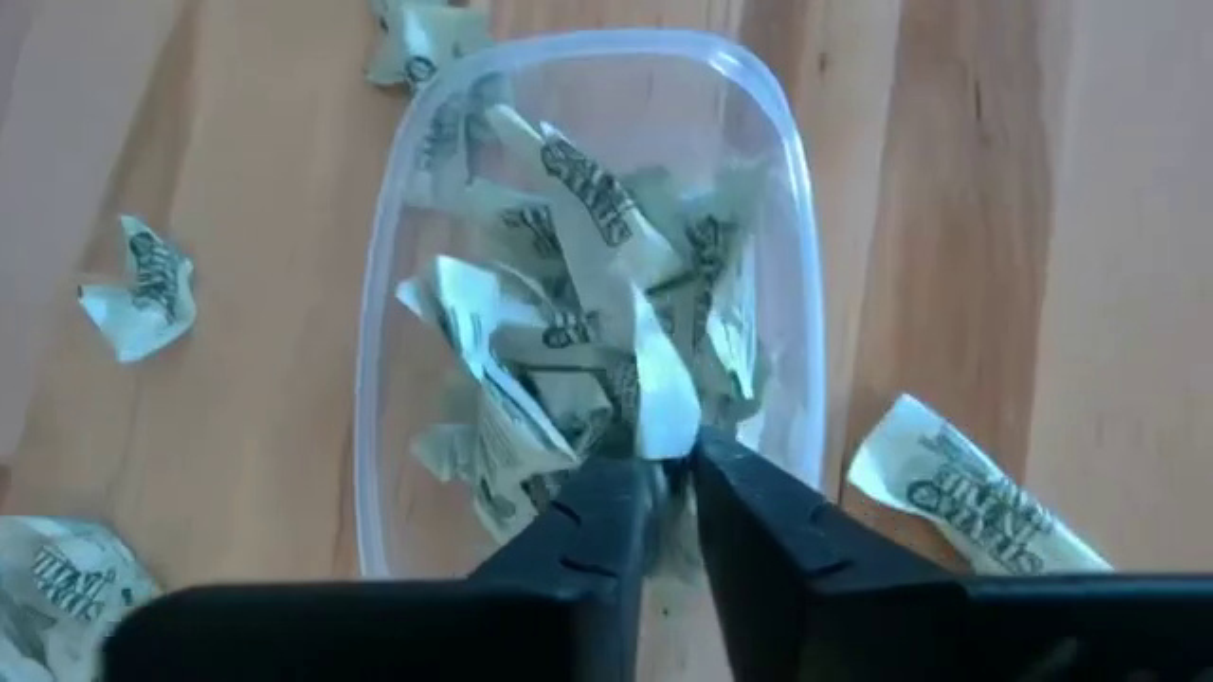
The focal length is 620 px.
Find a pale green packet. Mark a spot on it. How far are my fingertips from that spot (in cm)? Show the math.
Where the fingertips would meet: pixel (673, 448), depth ~ 10.9 cm
Pale green packet: pixel (144, 311), depth ~ 19.4 cm
Forward = object depth - fingertip depth = 19.4 - 10.9 = 8.5 cm
Right of the fingertips ~ -16.1 cm
Down from the fingertips ~ -2.9 cm
Total distance = sqrt(forward**2 + right**2 + down**2) = sqrt(8.5**2 + (-16.1)**2 + (-2.9)**2) = 18.4 cm
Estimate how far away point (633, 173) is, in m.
0.157
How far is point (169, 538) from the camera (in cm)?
19.3
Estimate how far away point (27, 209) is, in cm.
22.1
